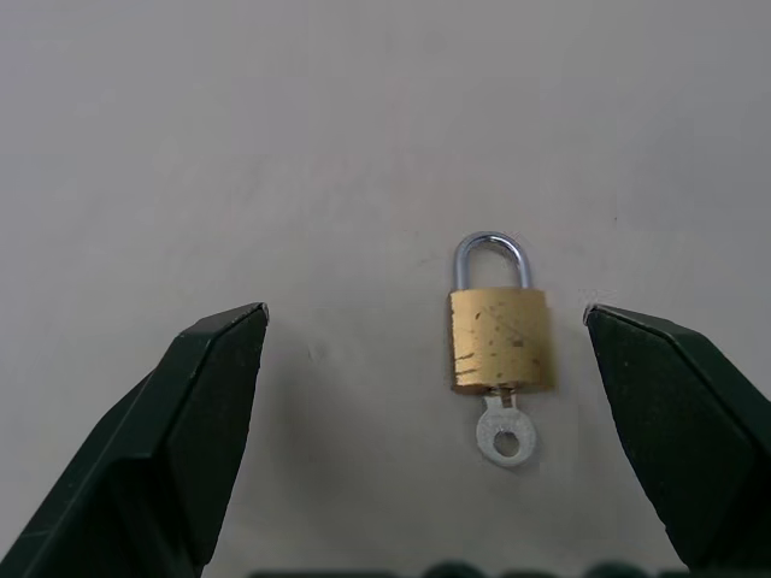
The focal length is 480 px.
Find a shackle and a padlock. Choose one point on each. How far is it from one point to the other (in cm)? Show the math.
Shackle: at (483, 237), depth: about 12.5 cm
Padlock: at (501, 360), depth: about 10.7 cm
Gap in the image plane: about 3.0 cm
Depth gap = 12.5 - 10.7 = 1.8 cm
Distance = sqrt(gap in the image plane^2 + depth gap^2) = sqrt(3.0^2 + 1.8^2) = 3.5 cm
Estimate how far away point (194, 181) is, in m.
0.132
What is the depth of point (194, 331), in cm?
7.7
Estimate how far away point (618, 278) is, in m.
0.122
